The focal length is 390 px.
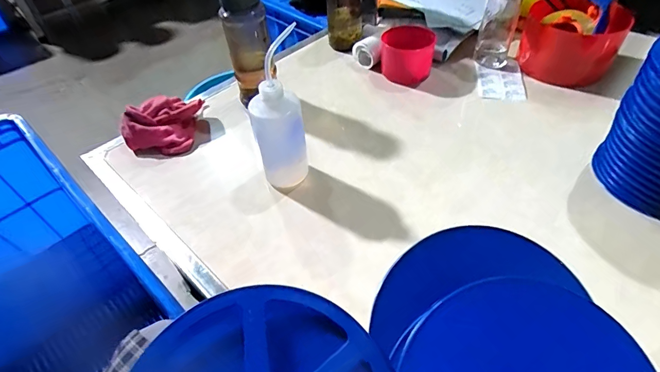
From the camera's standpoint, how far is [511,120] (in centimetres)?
68.4

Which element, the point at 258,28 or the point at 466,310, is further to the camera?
the point at 258,28

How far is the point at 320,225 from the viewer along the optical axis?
0.555 m

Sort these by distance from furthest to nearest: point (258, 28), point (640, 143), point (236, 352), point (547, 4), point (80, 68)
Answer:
1. point (80, 68)
2. point (547, 4)
3. point (258, 28)
4. point (640, 143)
5. point (236, 352)

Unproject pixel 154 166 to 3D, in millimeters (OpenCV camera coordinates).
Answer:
(-311, -34, 685)

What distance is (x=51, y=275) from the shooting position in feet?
3.294

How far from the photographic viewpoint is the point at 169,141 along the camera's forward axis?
67.4cm

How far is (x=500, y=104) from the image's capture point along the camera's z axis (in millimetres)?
715

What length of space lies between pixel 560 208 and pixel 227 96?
2.098 ft

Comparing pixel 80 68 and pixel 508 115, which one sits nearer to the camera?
pixel 508 115

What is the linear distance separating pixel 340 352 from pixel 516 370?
0.393ft

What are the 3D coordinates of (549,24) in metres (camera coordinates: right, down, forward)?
(0.417, -0.307, 0.735)

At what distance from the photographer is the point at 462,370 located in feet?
0.852

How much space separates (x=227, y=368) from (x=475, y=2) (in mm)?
926

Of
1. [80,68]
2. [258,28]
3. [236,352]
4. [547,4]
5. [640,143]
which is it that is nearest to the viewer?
[236,352]

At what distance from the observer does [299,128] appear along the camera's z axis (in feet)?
1.726

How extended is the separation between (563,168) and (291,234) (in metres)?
0.428

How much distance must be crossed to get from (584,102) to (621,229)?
272 mm

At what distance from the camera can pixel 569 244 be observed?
504 mm

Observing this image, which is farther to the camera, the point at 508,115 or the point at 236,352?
the point at 508,115

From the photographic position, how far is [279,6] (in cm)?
134.6

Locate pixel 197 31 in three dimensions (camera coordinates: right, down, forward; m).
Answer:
(-0.734, -0.860, 2.148)

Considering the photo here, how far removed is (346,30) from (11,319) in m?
1.063
